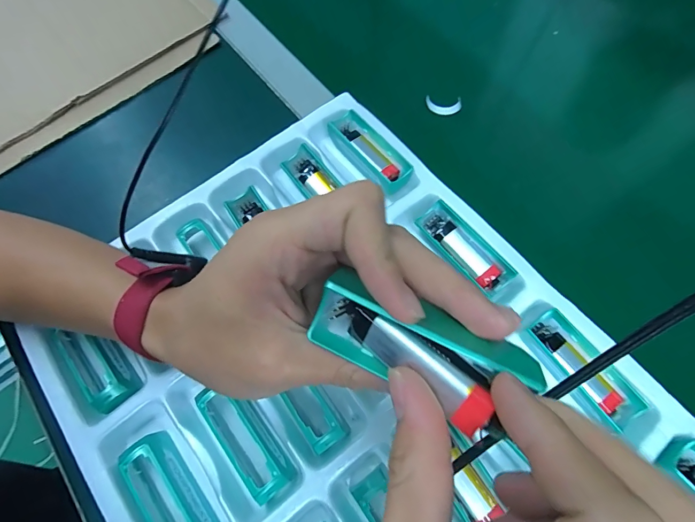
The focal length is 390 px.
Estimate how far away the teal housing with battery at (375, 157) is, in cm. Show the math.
Edges: (334, 120), (403, 186)
Real span: about 8.1 cm
Span in pixels = sqrt((403 - 334)^2 + (186 - 120)^2) = 95 px
Depth = focal length * real span / span in pixels = 390 * 8.1 / 95 = 33.3 cm
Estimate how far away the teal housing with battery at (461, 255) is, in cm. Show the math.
Edges: (425, 213), (504, 286)
Real span: about 8.1 cm
Span in pixels = sqrt((504 - 425)^2 + (286 - 213)^2) = 108 px
Depth = focal length * real span / span in pixels = 390 * 8.1 / 108 = 29.2 cm
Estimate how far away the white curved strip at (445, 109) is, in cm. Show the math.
Edges: (426, 104), (462, 106)
Real span: about 3.4 cm
Span in pixels = sqrt((462 - 426)^2 + (106 - 104)^2) = 36 px
Depth = focal length * real span / span in pixels = 390 * 3.4 / 36 = 36.8 cm
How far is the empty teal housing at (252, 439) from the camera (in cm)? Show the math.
Edges: (206, 388), (276, 494)
Real span: about 8.3 cm
Span in pixels = sqrt((276 - 206)^2 + (494 - 388)^2) = 127 px
Depth = focal length * real span / span in pixels = 390 * 8.3 / 127 = 25.5 cm
